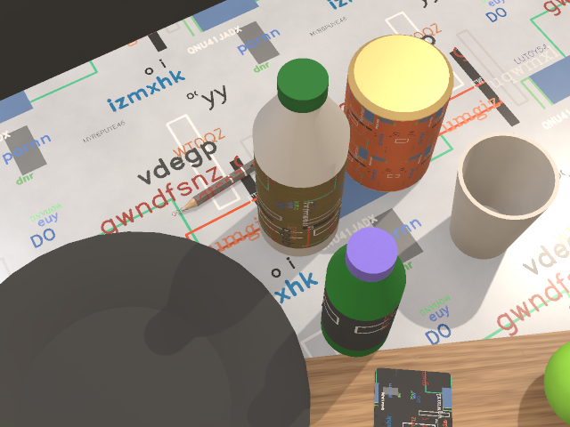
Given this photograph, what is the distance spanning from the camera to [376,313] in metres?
0.496

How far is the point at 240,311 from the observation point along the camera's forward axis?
1.898 feet

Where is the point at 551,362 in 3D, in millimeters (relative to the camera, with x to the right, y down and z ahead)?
(179, 100, 537)

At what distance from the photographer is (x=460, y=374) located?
0.570 metres

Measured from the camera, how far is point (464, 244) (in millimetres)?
598

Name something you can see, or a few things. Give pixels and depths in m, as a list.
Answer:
- bottle [362,293]: 0.484 m
- can [394,110]: 0.541 m

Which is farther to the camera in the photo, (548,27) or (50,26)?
(50,26)

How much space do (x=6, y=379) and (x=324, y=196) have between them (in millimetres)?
257

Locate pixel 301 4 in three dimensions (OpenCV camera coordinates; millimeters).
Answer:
(15, -190, 725)

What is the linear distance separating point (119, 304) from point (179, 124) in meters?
0.164

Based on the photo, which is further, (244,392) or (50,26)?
(50,26)

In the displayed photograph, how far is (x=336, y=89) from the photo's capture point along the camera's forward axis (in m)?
0.683

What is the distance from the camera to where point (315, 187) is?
517 millimetres

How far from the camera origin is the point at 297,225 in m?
0.564

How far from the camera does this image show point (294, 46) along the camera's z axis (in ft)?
2.308

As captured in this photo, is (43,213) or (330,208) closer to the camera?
(330,208)

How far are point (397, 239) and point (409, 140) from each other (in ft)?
0.294

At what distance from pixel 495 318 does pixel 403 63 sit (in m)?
0.199
